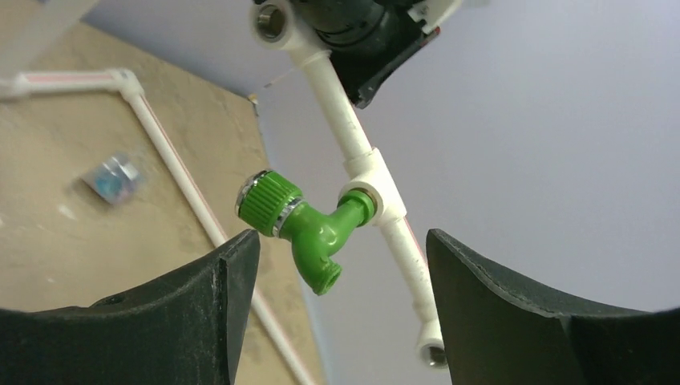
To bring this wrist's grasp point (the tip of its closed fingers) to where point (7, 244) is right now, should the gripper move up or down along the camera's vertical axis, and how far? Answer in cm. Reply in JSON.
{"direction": "down", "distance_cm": 3.4}

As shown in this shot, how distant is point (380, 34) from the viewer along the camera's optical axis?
0.862 ft

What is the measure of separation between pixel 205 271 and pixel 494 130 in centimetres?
65.2

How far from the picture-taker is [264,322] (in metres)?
0.640

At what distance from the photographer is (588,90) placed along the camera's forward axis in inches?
22.56

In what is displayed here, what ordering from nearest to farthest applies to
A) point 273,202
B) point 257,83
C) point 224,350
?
point 224,350, point 273,202, point 257,83

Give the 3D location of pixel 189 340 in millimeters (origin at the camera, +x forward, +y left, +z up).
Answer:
(83, 38, -34)

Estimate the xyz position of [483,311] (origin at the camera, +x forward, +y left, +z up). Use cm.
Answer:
(8.9, -3.5, -2.9)

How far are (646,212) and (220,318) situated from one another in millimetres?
660

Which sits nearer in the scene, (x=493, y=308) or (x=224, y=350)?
(x=493, y=308)

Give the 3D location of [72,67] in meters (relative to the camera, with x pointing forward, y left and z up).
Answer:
(0.504, 0.402, 0.191)

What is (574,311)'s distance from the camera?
0.202ft

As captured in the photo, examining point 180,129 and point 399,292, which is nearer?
point 180,129

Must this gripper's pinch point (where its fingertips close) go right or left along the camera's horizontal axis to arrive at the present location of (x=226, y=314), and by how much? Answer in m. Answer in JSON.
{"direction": "left", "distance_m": 0.036}

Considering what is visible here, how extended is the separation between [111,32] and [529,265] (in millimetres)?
843

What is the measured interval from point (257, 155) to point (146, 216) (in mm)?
353

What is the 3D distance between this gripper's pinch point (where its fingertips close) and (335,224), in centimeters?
6.8

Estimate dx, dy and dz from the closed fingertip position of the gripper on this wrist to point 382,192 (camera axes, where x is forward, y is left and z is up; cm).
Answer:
(12.0, -3.0, 1.9)

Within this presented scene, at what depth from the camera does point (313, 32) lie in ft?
0.842

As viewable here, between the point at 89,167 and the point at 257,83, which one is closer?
the point at 89,167

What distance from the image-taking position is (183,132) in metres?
0.650

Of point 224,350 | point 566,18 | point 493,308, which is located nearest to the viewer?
point 493,308

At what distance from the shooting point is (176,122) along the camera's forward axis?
2.113 feet

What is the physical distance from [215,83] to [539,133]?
28.09 inches

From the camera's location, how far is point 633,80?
54.5 cm

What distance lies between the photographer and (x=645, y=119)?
53.5cm

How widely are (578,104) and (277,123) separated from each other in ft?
2.122
